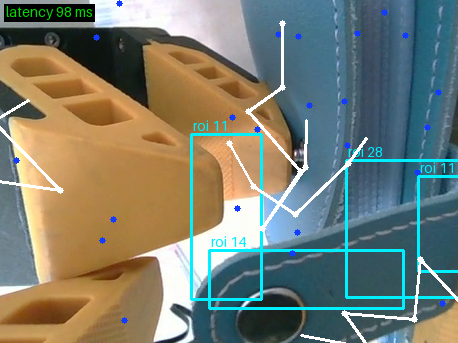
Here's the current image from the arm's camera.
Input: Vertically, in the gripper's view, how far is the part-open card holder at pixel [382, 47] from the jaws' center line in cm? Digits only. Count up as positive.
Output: 5.4
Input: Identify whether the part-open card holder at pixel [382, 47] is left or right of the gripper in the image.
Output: right
